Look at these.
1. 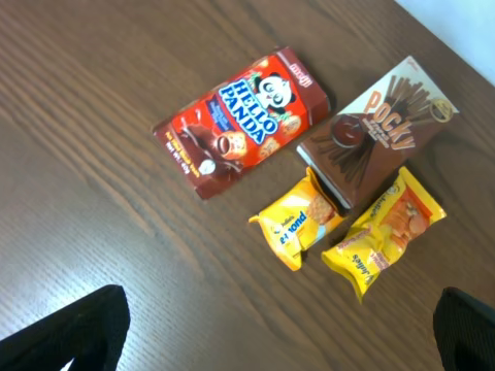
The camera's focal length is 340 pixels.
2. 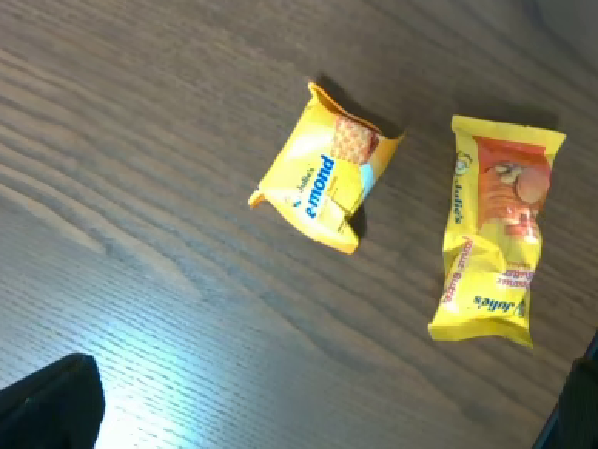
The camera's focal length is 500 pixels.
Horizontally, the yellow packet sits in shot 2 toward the right.
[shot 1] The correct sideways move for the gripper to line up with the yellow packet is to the right.
